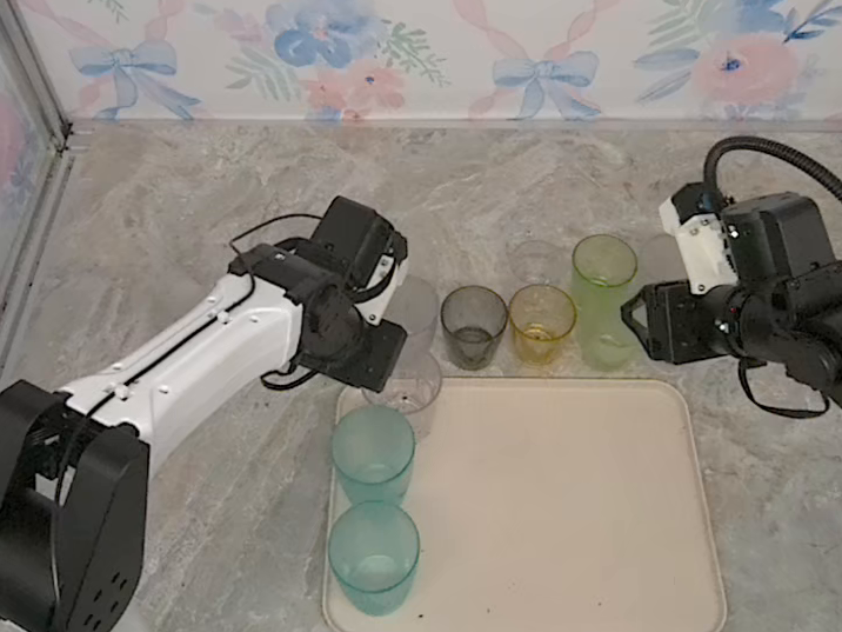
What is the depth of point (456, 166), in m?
1.205
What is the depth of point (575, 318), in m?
0.954
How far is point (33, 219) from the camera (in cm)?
120.4
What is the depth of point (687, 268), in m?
0.738
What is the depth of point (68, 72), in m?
1.211
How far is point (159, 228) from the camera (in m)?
1.125
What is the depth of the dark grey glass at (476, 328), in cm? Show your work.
Actual size ~ 9.7 cm
Edge pixels: (476, 284), (476, 371)
Size in the image = 371 - 284 = 87 px
Focal length ~ 880 px
Distance = focal length * actual size / size in the image = 880 * 9.7 / 87 = 98.1 cm
